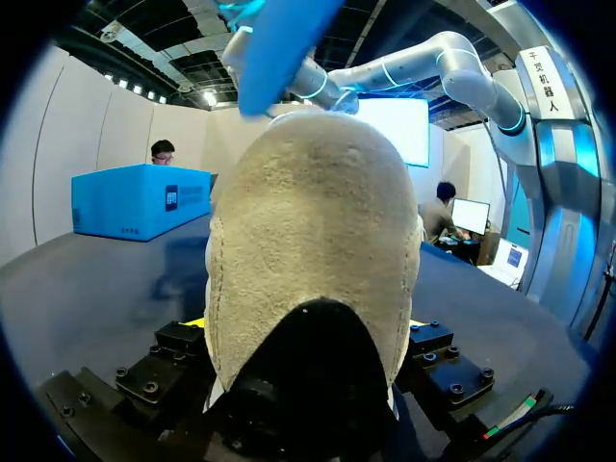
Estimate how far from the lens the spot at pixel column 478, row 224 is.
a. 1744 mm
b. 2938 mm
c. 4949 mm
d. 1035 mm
a
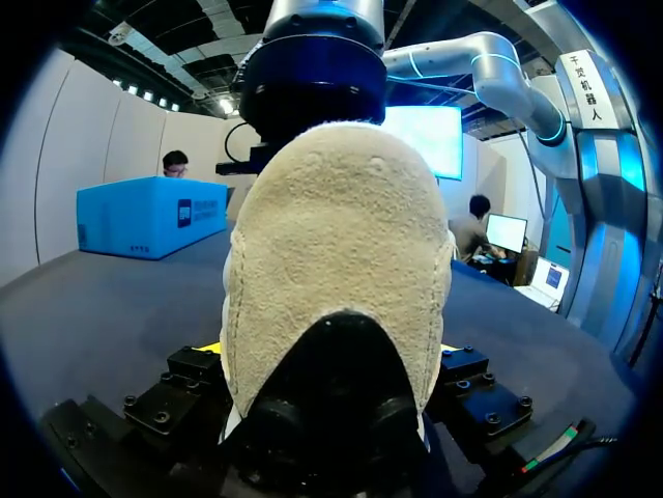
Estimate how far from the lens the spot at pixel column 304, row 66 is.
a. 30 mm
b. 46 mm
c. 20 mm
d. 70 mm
d
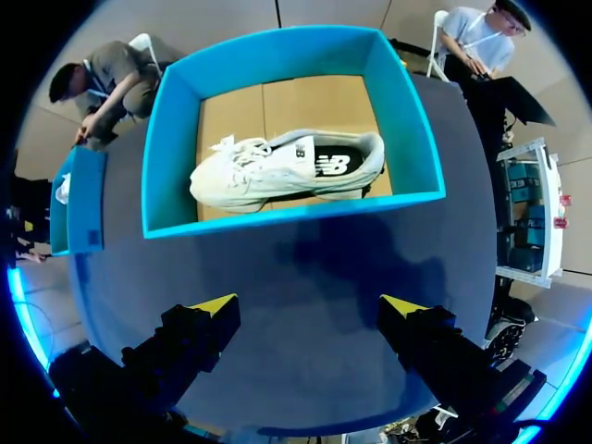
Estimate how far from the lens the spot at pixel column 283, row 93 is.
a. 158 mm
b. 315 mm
b
